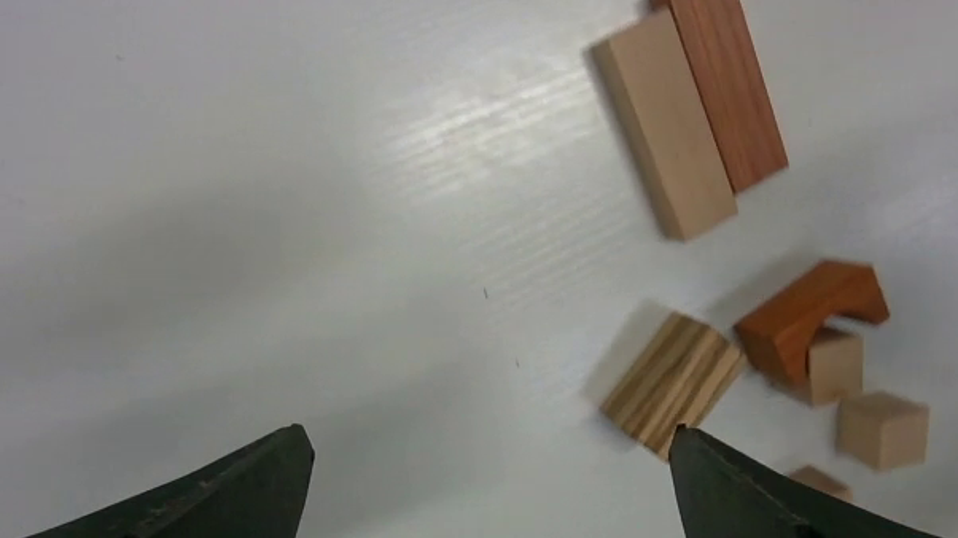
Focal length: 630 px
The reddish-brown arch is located 0.184 m from the end effector's fingertips.
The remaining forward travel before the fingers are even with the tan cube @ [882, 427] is 0.091 m.
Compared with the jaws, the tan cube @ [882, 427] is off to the right.
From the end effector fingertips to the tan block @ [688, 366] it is 0.148 m.
